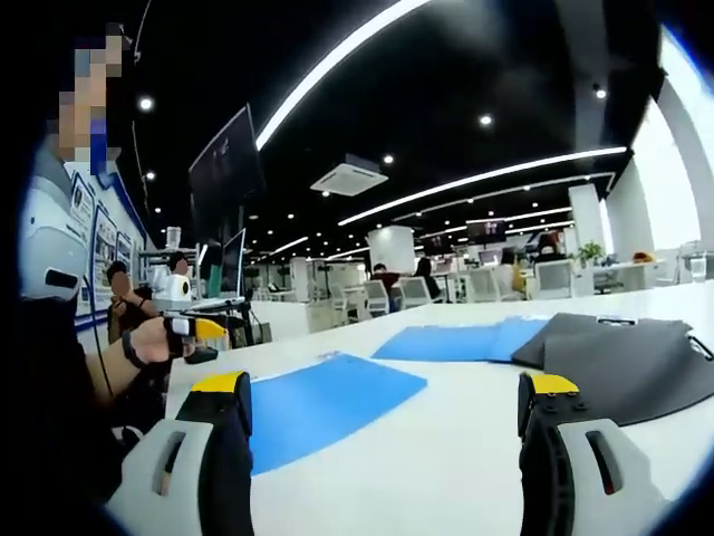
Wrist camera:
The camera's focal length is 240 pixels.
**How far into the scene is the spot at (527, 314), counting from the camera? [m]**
0.676 meters

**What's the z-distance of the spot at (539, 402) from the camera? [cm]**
6.8 centimeters

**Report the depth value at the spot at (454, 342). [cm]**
48.8 centimeters

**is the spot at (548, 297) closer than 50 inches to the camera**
no

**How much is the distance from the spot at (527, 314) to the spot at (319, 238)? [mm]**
5680 millimeters

